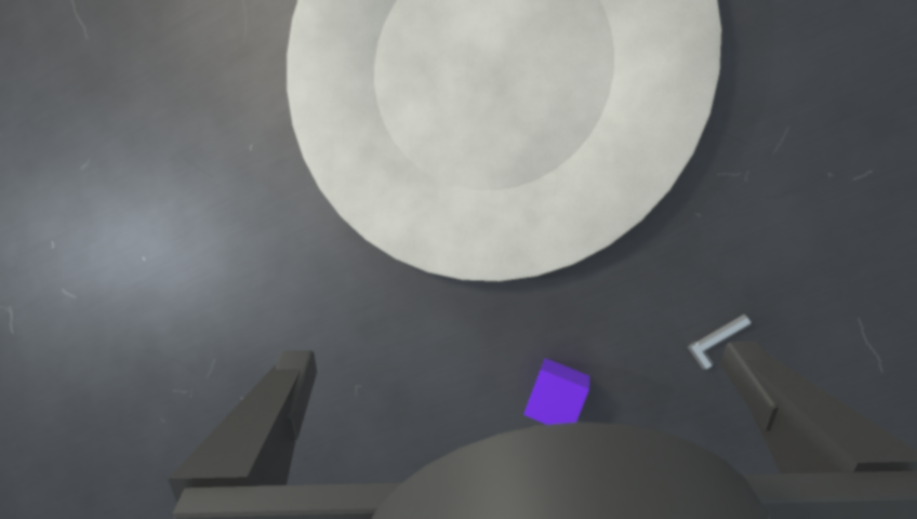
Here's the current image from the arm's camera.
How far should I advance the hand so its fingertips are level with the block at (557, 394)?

~124 mm

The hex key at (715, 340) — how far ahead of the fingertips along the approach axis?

~137 mm

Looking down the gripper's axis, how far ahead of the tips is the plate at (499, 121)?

~221 mm

